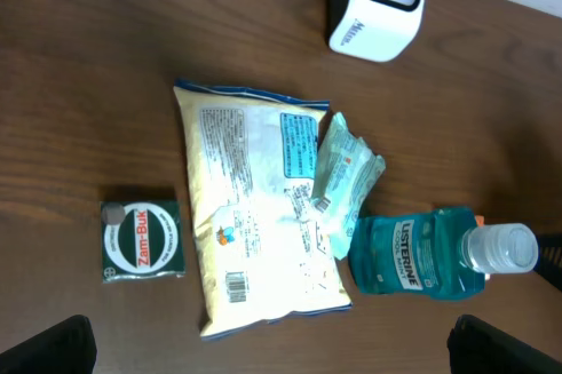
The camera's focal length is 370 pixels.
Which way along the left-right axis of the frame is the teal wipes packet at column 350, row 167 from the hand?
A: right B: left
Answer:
A
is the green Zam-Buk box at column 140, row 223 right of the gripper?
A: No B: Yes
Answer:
A
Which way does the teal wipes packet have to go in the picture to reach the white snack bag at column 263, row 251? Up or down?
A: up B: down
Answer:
B
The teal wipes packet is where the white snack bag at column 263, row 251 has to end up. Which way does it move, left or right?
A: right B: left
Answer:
A
